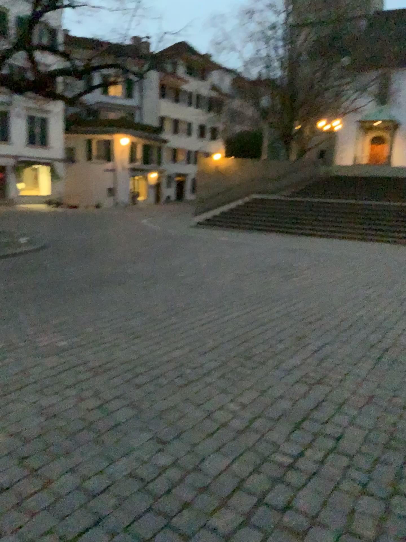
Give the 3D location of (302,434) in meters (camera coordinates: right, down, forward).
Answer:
(0.58, 0.98, 2.61)

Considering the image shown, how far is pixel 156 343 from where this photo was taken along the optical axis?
4.19 m

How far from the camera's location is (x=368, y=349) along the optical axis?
419 centimetres

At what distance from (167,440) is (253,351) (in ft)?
5.52

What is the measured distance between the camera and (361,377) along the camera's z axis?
3.52 metres

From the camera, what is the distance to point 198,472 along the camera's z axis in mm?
2213

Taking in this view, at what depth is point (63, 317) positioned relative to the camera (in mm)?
4867

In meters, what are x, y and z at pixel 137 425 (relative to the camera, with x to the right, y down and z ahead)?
(-0.38, 0.94, 2.64)

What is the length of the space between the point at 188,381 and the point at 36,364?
1.22m

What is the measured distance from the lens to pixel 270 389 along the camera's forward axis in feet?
10.6

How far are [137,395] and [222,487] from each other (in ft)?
3.55

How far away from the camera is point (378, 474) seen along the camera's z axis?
2246 mm

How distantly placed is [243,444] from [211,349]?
161cm

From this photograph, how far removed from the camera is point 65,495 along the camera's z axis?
2.01 meters

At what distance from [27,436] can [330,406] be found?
6.15 feet

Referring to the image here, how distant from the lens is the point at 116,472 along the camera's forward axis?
7.18 ft

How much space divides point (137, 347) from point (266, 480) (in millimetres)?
2100

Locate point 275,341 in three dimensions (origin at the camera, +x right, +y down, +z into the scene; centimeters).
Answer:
(70, 73, 436)
